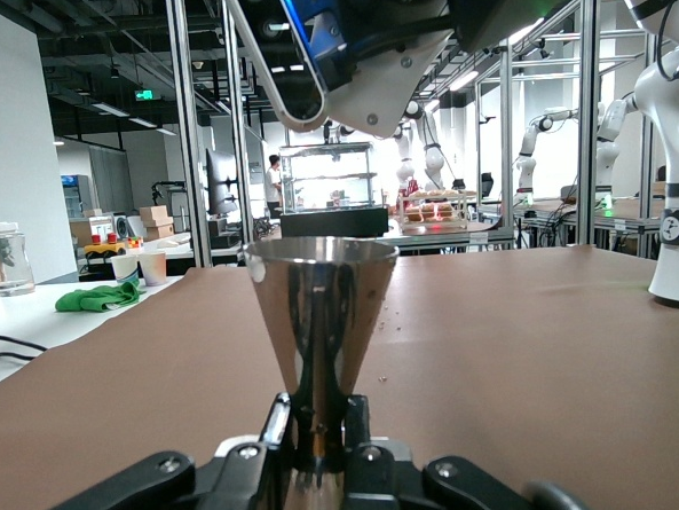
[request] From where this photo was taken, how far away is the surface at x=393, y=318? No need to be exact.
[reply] 72 centimeters
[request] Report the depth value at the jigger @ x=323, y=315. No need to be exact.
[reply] 12 centimeters
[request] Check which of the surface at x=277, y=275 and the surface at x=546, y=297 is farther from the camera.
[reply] the surface at x=546, y=297
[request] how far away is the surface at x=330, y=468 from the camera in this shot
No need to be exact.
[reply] 14 centimeters
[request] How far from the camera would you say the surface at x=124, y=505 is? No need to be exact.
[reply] 10 centimeters
